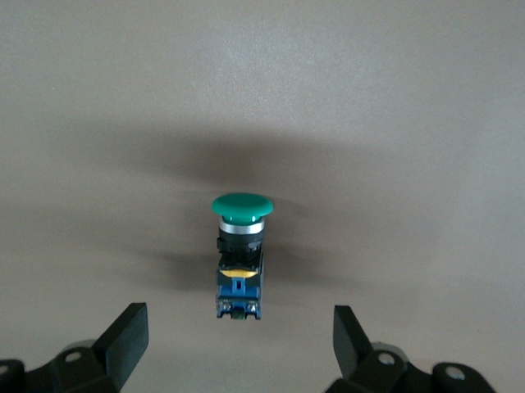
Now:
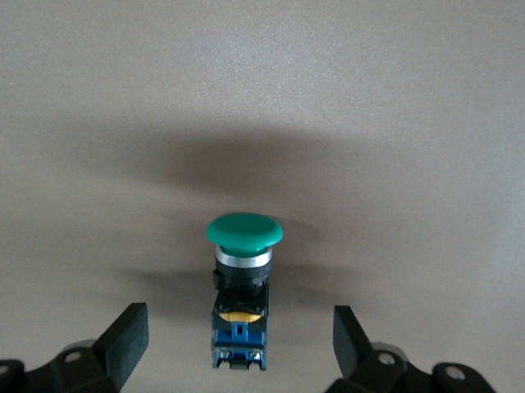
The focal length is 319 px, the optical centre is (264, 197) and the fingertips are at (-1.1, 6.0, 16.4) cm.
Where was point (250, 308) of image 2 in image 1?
[247, 267]
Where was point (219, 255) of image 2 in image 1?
[221, 225]
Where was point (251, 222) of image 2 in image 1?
[248, 198]
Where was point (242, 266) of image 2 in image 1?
[240, 233]
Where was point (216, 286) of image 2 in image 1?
[219, 250]
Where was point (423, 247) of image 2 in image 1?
[402, 236]
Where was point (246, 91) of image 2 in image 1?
[243, 93]
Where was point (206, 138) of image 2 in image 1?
[210, 132]
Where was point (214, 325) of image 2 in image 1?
[218, 282]
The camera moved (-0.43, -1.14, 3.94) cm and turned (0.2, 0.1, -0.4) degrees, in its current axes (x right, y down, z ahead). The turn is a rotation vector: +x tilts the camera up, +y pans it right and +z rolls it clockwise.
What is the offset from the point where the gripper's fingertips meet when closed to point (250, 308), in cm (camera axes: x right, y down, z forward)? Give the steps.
Same point in image 1: (247, 267)
Lens distortion: small
Corrected for the turn = (247, 267) rotated by (-0.2, -0.1, 0.4) degrees = (246, 268)
Disparity in y = 268 − 308 = -40 px
Pixels from centre = 268 − 197 = 71 px
Depth = (focal length × move down − pixels from centre × move ahead) / disparity = (319 × (-1.14) − 71 × 3.94) / (-40) = (-363.66 − 279.74) / (-40) = -643.4 / (-40) = 16.1 cm
Right of the camera = (x − centre x) × depth / focal length = (250 − 264) × 16.1 / 319 = -0.7 cm
Down from the camera = (y − centre y) × depth / focal length = (308 − 197) × 16.1 / 319 = 5.6 cm
Offset = (right, down, depth) − fingertips = (-0.7, 5.6, 16.1) − (-1.1, 6.0, 16.4) = (0.4, -0.4, -0.3) cm
Is that point where the fingertips would close? yes
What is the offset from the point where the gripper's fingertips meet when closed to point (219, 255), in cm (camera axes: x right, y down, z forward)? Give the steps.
Same point in image 1: (221, 225)
Lens distortion: small
Corrected for the turn = (221, 225) rotated by (-0.2, -0.1, 0.4) degrees = (220, 226)
Disparity in y = 226 − 255 = -29 px
Pixels from centre = 226 − 197 = 29 px
Depth = (focal length × move down − pixels from centre × move ahead) / disparity = (319 × (-1.14) − 29 × 3.94) / (-29) = (-363.66 − 114.26) / (-29) = -477.92 / (-29) = 16.5 cm
Right of the camera = (x − centre x) × depth / focal length = (219 − 264) × 16.5 / 319 = -2.3 cm
Down from the camera = (y − centre y) × depth / focal length = (255 − 197) × 16.5 / 319 = 3.0 cm
Offset = (right, down, depth) − fingertips = (-2.3, 3.0, 16.5) − (-1.1, 6.0, 16.4) = (-1.2, -3.0, 0.1) cm
Is that point where the fingertips would close? no
